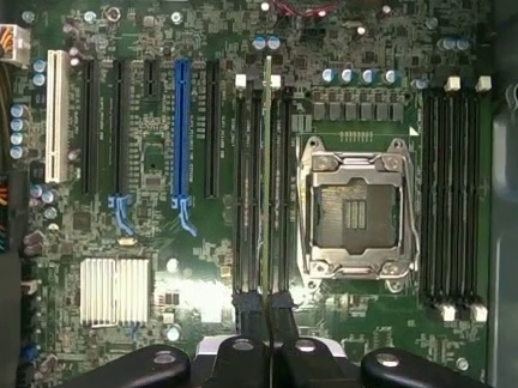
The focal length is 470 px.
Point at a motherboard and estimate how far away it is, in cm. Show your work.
Position in the image: (218, 150)
Endpoints: (32, 184), (489, 173)
Apparent size = sqrt((489 - 32)^2 + (184 - 173)^2) = 457 px
Physical size ≈ 30.5 cm
Depth = focal length * physical size / apparent size = 470 * 30.5 / 457 = 31.4 cm
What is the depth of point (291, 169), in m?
0.31
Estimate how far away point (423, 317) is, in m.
0.32
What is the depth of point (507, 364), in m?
0.29
